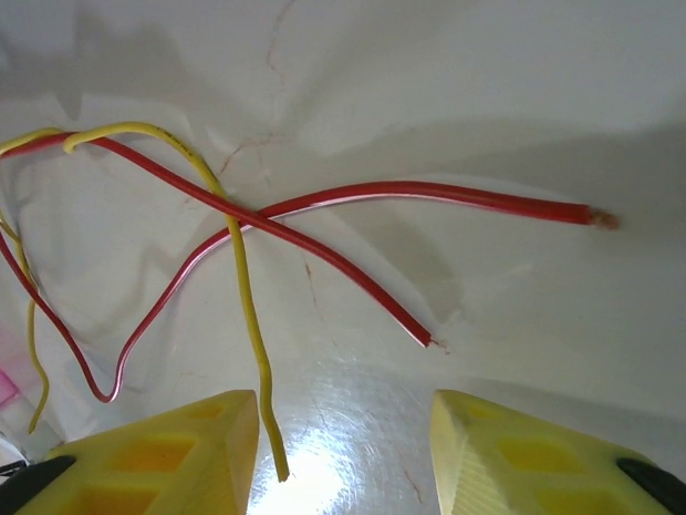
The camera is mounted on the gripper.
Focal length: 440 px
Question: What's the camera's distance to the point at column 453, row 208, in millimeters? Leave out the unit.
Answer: 84

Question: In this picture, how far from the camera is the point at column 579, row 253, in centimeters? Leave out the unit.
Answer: 7.6

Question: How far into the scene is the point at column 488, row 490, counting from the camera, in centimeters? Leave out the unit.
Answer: 5.9

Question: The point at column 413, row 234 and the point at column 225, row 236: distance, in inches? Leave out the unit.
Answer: 2.3

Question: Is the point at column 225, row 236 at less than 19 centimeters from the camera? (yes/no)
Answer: Yes

